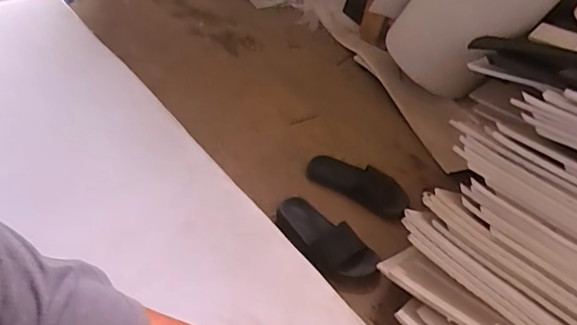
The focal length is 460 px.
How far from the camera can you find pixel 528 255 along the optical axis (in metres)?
0.876

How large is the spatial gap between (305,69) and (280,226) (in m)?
0.587

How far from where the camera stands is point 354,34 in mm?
1635

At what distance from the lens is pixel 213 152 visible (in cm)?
129.1

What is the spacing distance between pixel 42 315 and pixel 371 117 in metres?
1.040

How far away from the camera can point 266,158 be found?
1.262 m

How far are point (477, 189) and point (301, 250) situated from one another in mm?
389

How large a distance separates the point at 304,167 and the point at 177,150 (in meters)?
0.333

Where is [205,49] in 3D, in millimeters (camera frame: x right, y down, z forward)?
(-268, -365, 1500)

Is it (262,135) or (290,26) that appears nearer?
(262,135)

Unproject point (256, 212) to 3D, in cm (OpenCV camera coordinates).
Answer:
(-7.4, 11.7, 108.7)

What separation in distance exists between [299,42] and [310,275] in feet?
2.907

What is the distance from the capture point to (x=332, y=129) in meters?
1.217

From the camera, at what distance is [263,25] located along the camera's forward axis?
1.567 meters

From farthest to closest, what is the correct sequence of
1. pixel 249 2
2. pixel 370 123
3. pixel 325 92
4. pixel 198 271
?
pixel 249 2 > pixel 325 92 > pixel 370 123 > pixel 198 271

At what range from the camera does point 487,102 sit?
3.930ft

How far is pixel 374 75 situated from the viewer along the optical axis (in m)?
1.442

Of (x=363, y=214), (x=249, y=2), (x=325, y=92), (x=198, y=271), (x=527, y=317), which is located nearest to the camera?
(x=527, y=317)

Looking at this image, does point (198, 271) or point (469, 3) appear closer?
point (198, 271)

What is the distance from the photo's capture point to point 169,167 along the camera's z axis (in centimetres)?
118.0

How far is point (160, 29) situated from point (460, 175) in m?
1.031

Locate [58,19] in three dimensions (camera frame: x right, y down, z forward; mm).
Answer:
(-688, -426, 1388)

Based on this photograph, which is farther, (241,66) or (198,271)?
(241,66)
